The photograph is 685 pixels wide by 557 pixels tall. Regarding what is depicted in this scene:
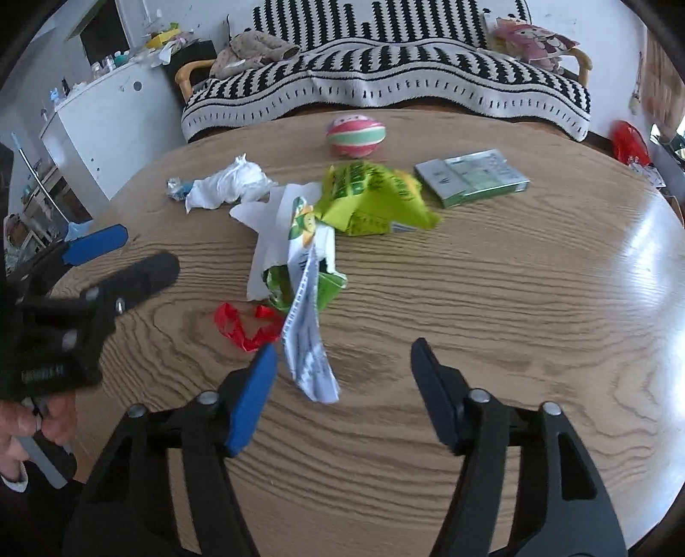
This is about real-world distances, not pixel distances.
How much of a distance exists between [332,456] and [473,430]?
0.082 meters

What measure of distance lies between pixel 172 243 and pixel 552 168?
0.443 meters

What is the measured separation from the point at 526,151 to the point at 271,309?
338mm

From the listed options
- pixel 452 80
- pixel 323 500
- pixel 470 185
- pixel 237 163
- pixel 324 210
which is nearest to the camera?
pixel 323 500

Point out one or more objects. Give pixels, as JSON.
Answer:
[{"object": "white cabinet", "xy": [107, 124]}]

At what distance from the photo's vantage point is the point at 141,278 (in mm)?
93

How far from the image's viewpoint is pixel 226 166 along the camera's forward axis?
311 millimetres

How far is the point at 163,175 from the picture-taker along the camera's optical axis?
0.366 metres

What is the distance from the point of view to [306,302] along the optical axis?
0.412 ft

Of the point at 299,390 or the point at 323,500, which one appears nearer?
the point at 323,500

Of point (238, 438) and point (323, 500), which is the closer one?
point (238, 438)

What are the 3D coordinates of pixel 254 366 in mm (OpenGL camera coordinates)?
(-34, -32, -92)

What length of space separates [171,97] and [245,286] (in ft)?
5.817

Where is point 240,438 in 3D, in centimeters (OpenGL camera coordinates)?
(-3.2, -4.8, -6.5)

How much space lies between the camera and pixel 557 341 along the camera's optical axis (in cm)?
12.2

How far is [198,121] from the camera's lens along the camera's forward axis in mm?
806

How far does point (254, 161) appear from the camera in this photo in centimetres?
29.9

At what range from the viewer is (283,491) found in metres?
0.103
